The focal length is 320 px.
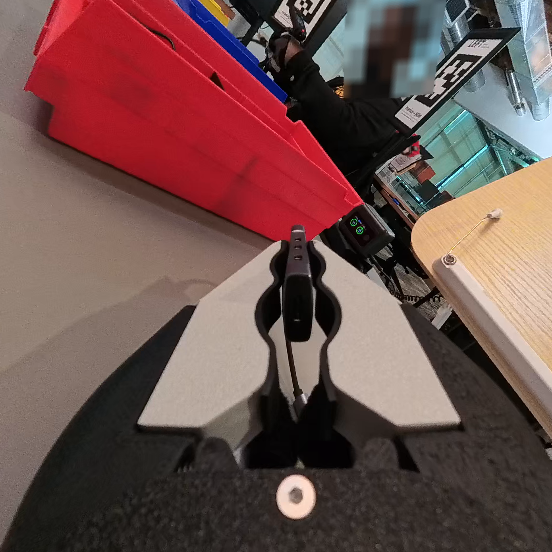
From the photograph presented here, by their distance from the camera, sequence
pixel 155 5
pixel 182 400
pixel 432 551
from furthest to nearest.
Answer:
pixel 155 5 → pixel 182 400 → pixel 432 551

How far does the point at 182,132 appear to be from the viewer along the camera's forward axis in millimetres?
253

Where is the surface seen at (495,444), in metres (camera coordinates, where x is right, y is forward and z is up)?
(0.042, 0.057, -0.032)

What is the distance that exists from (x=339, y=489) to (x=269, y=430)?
158 millimetres

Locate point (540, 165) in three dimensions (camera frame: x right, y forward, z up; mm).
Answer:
(299, 336, 125)

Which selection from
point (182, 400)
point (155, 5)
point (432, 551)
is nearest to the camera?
point (432, 551)

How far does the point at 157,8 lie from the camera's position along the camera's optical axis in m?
0.349

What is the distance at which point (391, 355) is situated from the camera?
7.6cm

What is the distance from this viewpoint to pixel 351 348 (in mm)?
79

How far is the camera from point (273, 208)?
1.115ft

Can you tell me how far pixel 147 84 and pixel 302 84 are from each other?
953mm

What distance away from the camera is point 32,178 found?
0.207 m

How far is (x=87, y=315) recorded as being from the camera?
0.561 ft

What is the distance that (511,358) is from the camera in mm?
241

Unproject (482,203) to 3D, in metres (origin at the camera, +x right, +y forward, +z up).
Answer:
(0.229, 0.334, 0.080)

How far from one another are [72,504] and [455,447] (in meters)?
0.067

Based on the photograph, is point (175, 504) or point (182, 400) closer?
point (175, 504)

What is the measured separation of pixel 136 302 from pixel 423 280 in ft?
14.297

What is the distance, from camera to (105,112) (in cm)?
23.2

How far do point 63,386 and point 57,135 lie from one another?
18.5 centimetres

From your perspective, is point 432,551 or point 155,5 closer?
point 432,551
